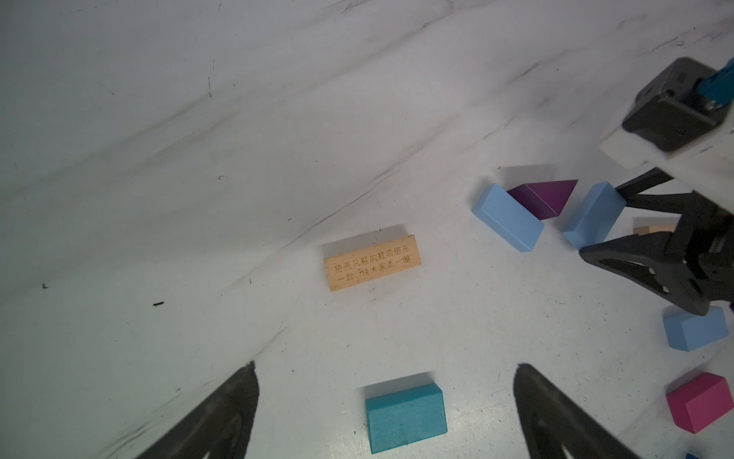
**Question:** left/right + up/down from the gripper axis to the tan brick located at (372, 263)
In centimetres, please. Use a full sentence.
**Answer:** To line the gripper up with the tan brick located at (372, 263) in its own frame, it should move 0.1 centimeters to the left and 2.5 centimeters down.

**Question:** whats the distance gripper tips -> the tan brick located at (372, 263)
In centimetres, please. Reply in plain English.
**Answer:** Straight-line range from the fingertips to the tan brick located at (372, 263): 10.8 centimeters.

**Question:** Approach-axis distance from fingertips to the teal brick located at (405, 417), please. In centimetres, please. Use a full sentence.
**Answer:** The teal brick located at (405, 417) lies ahead of the gripper tips, along the gripper axis, by 5.0 centimeters.

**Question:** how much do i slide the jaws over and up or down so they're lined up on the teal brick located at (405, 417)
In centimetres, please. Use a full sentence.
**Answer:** For the TCP to aim directly at the teal brick located at (405, 417), the required in-plane correction is 2.3 centimeters to the right and 11.7 centimeters down.

